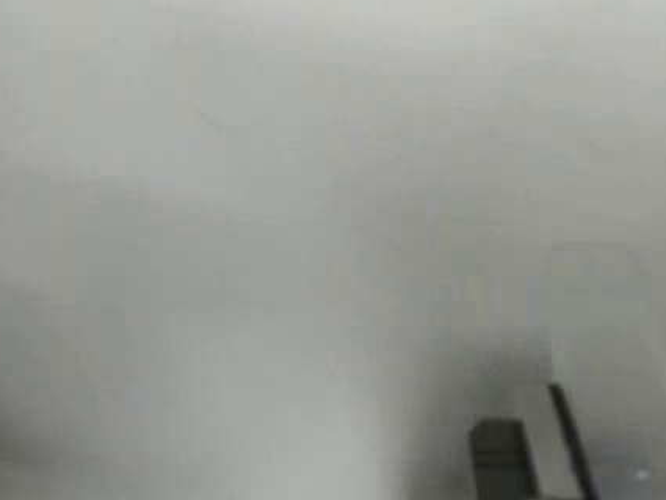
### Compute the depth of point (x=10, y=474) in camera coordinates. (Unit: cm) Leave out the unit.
26.1

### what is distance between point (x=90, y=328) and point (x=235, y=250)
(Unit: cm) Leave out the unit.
3.6

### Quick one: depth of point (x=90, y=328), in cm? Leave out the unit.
24.8

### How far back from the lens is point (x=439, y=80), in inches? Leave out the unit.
8.9

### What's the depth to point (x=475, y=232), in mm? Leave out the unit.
238

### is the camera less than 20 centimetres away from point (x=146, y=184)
nope

